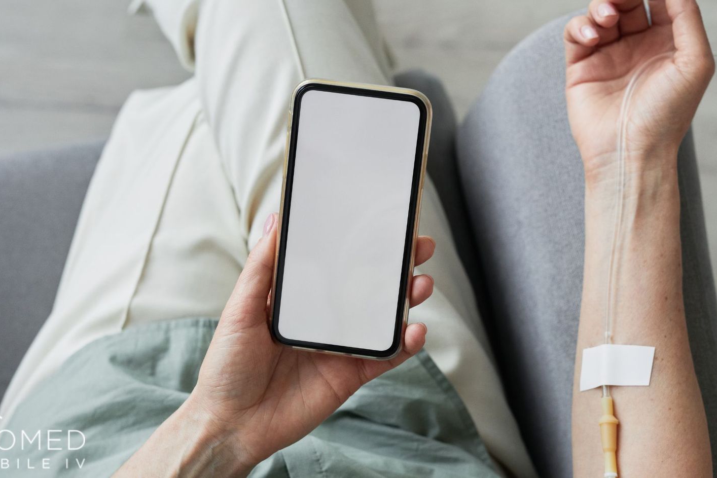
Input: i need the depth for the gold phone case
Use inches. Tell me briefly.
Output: The camera is 17.3 in from the gold phone case.
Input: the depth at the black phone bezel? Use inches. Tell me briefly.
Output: 17.4 in, roughly.
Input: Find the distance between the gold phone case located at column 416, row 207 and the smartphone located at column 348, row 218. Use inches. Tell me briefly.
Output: 1.5 in
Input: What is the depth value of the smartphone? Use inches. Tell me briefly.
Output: It's 17.5 in away.
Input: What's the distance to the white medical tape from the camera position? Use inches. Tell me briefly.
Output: Depth: 19.9 in.
